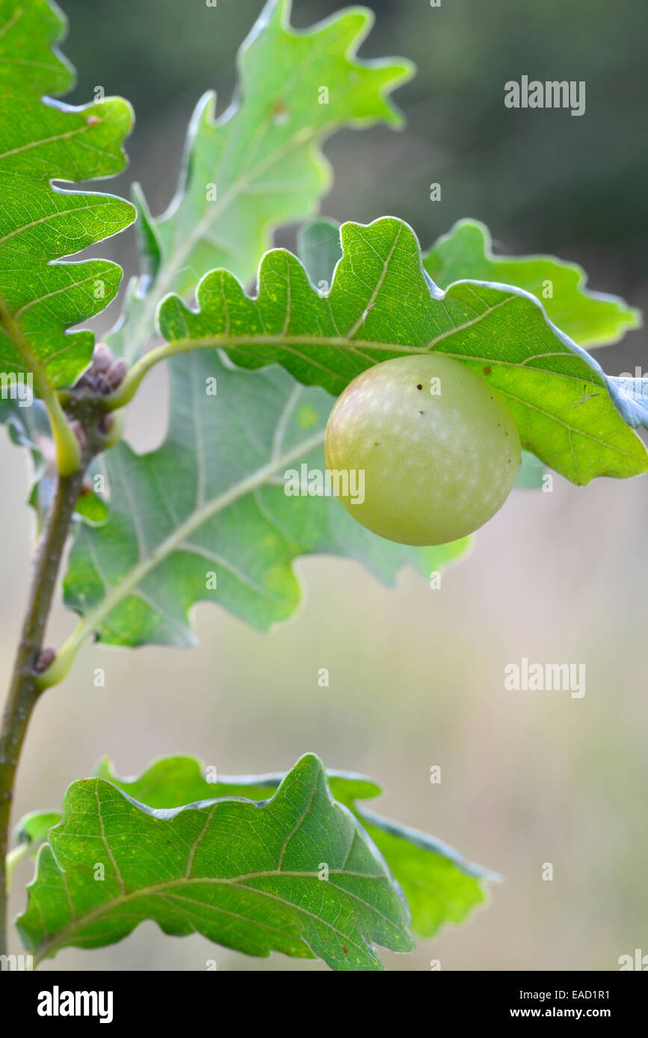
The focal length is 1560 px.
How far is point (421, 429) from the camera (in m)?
0.147
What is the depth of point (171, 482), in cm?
20.4
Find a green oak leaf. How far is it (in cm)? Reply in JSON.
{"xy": [399, 844], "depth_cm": 20.2}
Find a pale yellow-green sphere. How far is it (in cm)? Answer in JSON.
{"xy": [421, 449], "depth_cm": 14.7}
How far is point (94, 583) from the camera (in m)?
0.194
